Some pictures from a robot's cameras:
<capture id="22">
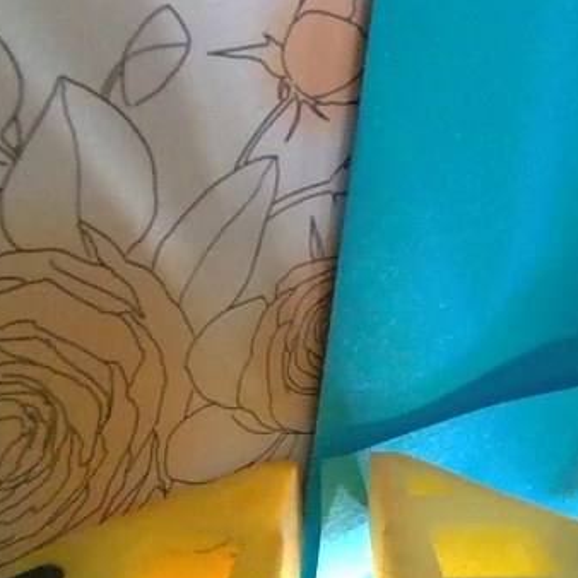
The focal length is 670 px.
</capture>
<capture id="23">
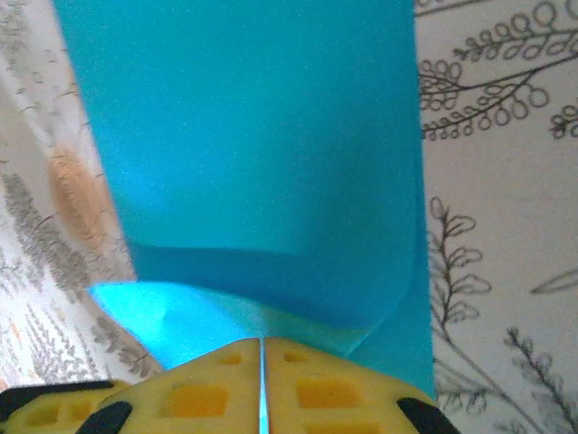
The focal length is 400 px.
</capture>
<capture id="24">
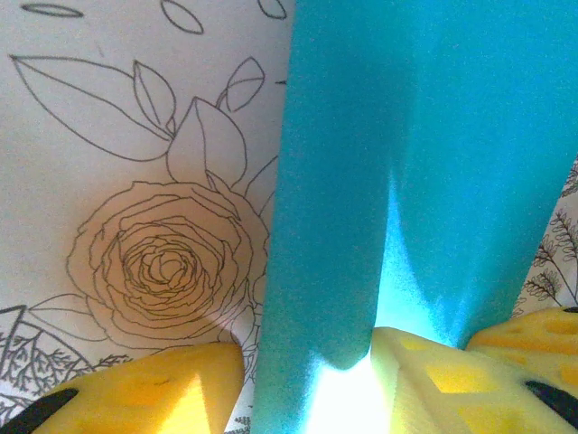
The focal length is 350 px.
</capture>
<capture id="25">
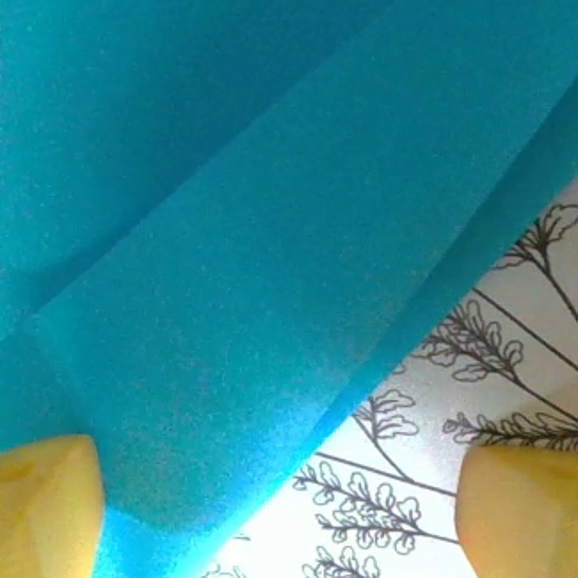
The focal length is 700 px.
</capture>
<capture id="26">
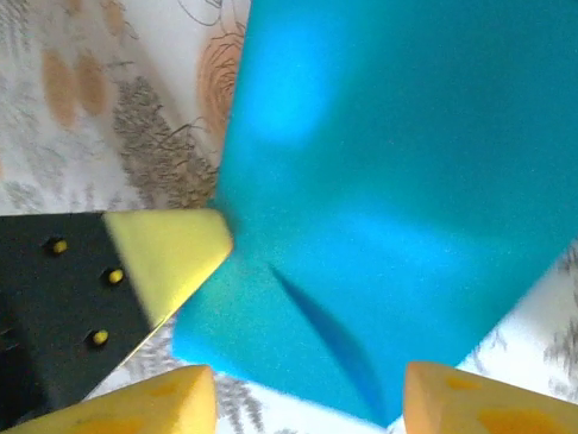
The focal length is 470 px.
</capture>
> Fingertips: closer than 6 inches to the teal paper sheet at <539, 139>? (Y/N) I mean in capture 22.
Y
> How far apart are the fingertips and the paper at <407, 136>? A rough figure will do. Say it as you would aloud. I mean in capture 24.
two inches
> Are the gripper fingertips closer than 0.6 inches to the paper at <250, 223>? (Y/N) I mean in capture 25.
N
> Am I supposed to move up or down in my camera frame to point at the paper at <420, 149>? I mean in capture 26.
up
